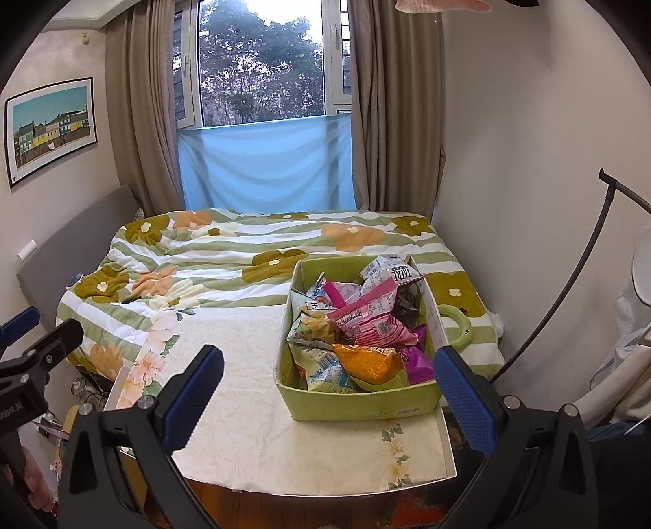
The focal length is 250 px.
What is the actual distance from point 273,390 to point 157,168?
5.077 ft

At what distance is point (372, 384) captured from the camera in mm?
314

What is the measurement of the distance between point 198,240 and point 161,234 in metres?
0.27

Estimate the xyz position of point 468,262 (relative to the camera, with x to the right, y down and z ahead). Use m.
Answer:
(0.698, -0.071, 1.066)

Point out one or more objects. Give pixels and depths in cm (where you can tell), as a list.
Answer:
- bed (211,252): 110.0 cm
- ring (457,325)
- box (358,403): 30.0 cm

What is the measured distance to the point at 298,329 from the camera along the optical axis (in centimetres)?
37.1

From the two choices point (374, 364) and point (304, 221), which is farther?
point (304, 221)

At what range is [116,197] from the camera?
44.45 inches

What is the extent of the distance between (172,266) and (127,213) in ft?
2.27

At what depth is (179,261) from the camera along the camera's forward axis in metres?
1.08

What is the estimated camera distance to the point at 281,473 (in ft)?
0.95

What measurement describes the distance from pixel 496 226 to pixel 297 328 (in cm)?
92.7

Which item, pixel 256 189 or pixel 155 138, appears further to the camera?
pixel 256 189

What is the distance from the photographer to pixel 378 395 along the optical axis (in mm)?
285

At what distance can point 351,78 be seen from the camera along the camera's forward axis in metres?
1.03

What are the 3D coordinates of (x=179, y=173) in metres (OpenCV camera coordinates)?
(-0.983, -0.706, 1.381)

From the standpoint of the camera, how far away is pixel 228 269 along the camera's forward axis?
102.2 cm

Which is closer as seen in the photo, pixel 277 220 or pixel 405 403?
pixel 405 403
